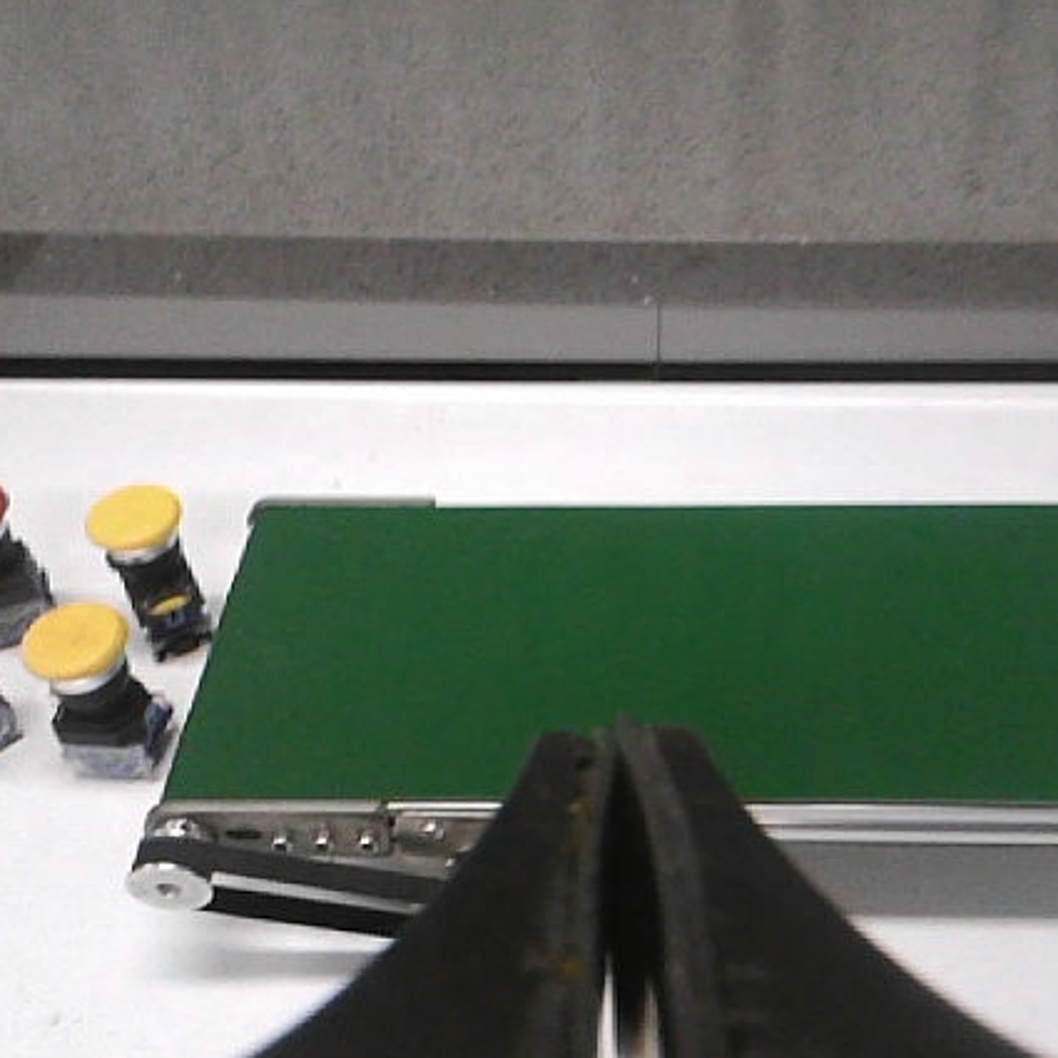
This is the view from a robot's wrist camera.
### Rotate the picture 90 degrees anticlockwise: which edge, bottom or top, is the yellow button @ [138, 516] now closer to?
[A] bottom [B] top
A

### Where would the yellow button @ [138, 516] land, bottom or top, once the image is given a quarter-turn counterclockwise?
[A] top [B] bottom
B

